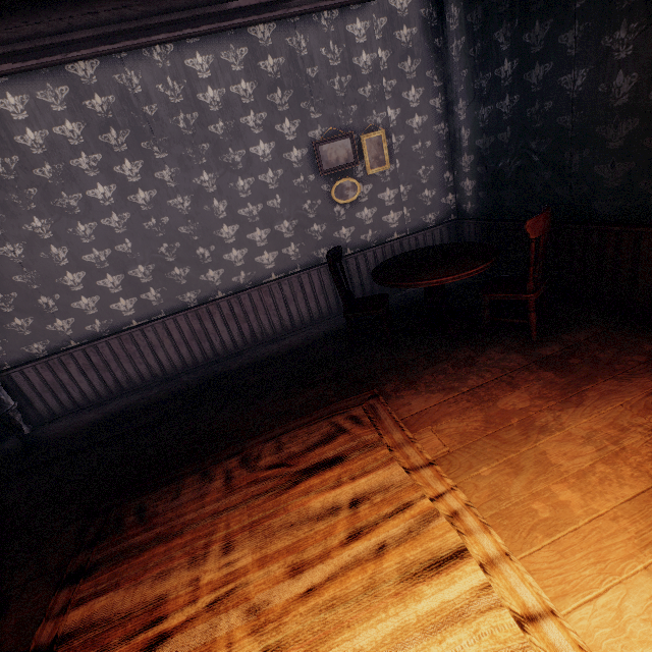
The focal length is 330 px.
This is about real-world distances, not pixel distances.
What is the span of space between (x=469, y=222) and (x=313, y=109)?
277 centimetres

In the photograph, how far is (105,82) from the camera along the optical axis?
3.58 m

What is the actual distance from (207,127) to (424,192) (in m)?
3.14

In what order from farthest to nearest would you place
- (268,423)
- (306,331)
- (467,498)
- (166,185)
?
(306,331) → (166,185) → (268,423) → (467,498)

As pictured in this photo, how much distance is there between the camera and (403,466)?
2283 millimetres

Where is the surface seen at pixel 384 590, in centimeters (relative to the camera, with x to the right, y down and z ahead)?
(29, 133, 164)

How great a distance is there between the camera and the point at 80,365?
4.41 metres

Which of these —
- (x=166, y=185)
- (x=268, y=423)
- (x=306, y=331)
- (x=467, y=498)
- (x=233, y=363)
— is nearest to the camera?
(x=467, y=498)

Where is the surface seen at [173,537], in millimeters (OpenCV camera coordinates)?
(-1052, 1460, 2252)

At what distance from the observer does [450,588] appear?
158 cm

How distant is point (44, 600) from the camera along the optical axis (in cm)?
213

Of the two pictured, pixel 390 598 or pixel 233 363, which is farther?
pixel 233 363

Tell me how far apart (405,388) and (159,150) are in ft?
13.0

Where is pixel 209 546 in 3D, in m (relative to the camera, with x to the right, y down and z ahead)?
(-0.76, 1.43, 2.12)

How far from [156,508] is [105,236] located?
3.27 meters

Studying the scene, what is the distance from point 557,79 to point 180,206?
14.2ft

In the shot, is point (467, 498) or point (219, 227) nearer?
point (467, 498)

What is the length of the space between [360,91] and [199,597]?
5.38m

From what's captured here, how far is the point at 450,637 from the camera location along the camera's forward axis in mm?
1418

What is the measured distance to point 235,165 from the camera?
419 centimetres

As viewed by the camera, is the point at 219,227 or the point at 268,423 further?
the point at 219,227

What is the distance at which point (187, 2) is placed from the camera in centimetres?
339

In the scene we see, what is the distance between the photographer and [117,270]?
4.20 metres
